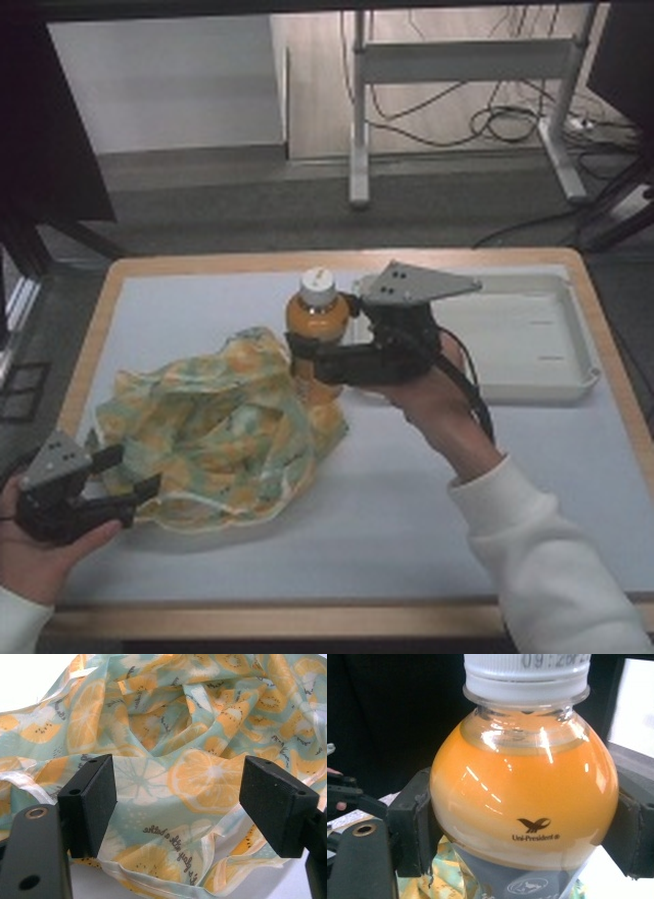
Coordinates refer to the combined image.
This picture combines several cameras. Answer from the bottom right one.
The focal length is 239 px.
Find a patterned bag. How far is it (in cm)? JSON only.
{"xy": [445, 875], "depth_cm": 28.1}
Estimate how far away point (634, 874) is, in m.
0.07
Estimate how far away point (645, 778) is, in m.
1.54
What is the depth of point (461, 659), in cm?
112.1
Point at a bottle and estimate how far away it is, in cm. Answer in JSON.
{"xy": [522, 795], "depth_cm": 6.2}
